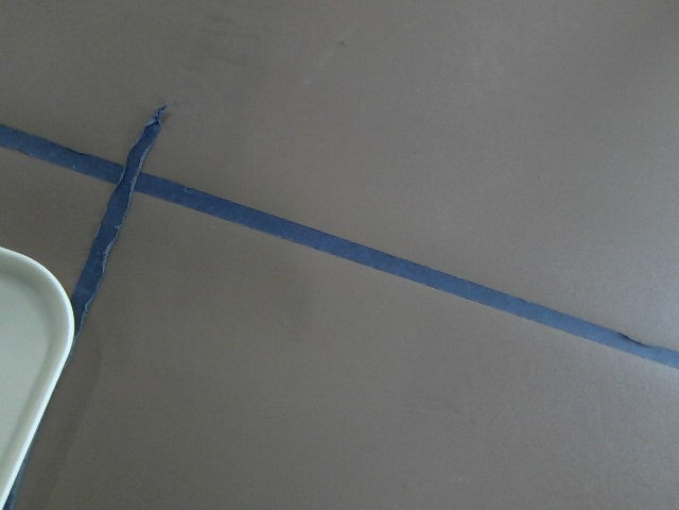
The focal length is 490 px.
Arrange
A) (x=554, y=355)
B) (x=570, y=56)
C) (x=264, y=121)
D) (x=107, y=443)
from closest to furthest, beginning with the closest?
(x=107, y=443), (x=264, y=121), (x=554, y=355), (x=570, y=56)

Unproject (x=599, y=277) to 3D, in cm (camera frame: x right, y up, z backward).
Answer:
(15.6, -1.2, -29.6)

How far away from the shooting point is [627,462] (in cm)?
28.4

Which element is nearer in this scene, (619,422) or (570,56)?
(619,422)

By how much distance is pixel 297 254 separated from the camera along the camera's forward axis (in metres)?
0.251

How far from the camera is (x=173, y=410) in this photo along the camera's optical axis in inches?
8.92

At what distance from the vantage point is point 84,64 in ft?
0.779

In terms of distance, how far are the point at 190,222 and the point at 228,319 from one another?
0.166 ft

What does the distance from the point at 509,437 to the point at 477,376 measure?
3.7cm

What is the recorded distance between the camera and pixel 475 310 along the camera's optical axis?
0.272 metres

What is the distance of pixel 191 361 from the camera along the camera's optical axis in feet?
0.760

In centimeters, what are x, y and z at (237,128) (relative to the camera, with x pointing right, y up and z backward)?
(-5.3, 6.6, -25.2)

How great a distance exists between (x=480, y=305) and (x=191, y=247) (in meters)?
0.157

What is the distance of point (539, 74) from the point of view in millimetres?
305

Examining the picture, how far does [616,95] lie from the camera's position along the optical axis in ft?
1.046

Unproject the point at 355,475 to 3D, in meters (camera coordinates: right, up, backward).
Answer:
(0.008, -0.107, -0.244)

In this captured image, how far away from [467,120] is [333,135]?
8.2 cm

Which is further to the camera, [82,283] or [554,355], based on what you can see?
[554,355]

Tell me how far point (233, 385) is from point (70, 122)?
0.146m

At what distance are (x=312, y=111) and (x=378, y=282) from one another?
0.098m

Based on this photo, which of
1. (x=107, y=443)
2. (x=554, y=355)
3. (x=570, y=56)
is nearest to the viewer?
(x=107, y=443)

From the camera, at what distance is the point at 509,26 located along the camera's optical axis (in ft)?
0.998

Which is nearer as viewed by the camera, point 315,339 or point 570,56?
point 315,339
